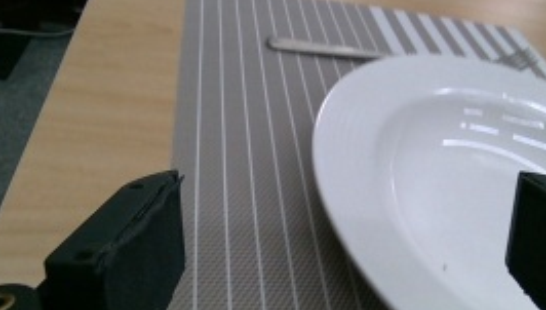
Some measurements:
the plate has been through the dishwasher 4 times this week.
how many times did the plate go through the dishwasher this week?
it went through 4 times this week.
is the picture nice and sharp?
not really, it's a bit soft and grainy.
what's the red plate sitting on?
the plate's white, and it's on a placemat
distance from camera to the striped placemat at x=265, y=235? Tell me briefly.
195 millimetres or so.
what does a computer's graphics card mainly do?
renders images for the display
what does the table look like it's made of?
light wood, or a wood-look finish
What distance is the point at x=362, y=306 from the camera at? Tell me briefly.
Approximately 176 millimetres.
